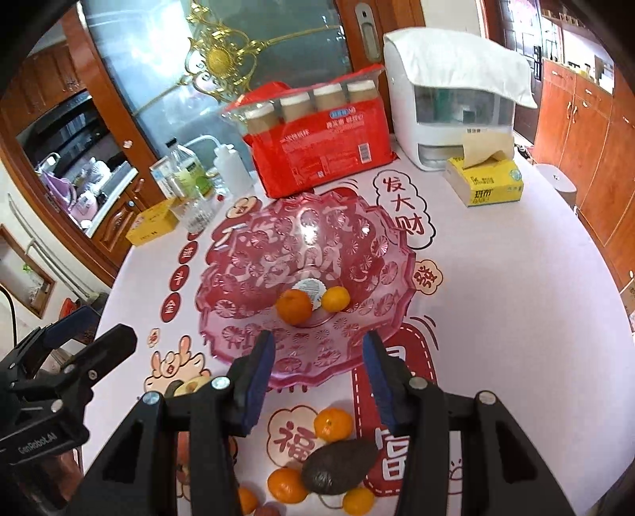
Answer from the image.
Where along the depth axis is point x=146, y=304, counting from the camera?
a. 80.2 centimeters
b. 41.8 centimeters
b. 41.8 centimeters

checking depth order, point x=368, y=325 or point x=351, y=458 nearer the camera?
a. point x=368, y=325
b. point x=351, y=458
b. point x=351, y=458

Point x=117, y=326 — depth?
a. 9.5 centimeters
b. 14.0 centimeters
a. 9.5 centimeters

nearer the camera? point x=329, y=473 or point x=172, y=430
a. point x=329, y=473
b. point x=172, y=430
b. point x=172, y=430

